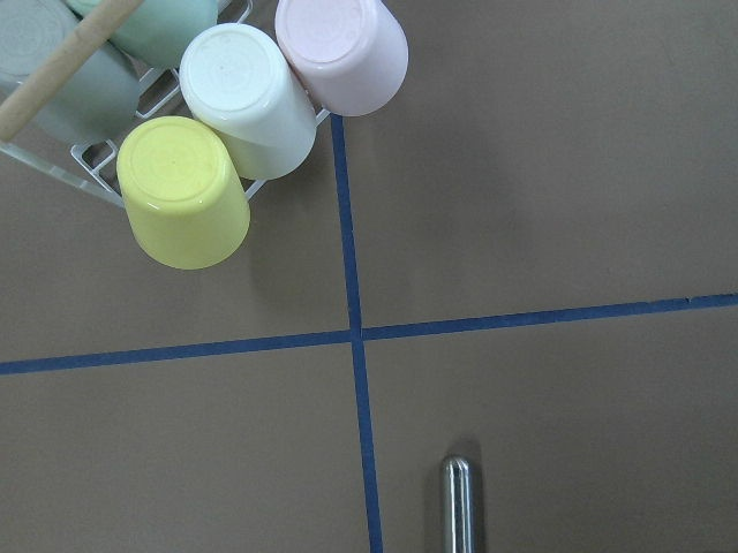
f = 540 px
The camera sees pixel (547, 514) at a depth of 0.41 m.
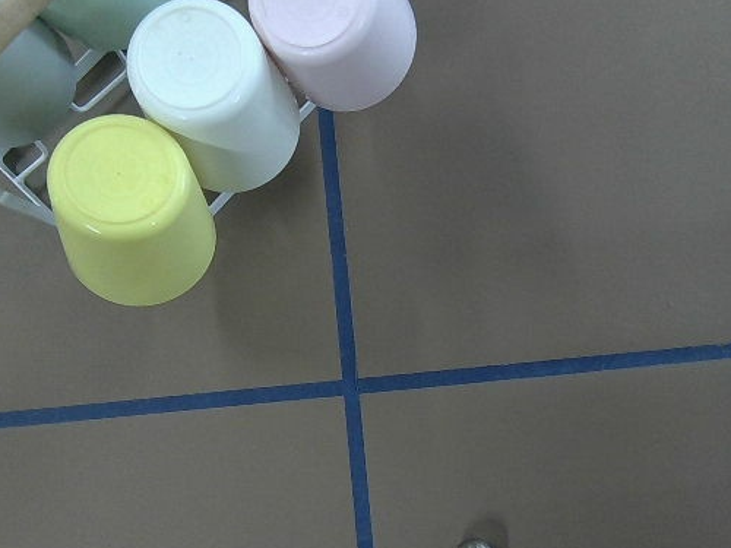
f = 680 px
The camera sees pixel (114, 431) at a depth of 0.42 m.
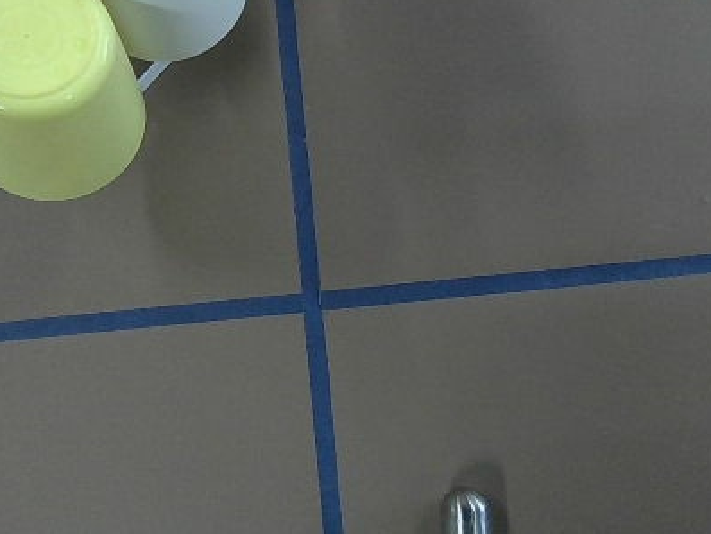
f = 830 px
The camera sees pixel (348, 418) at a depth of 0.43 m.
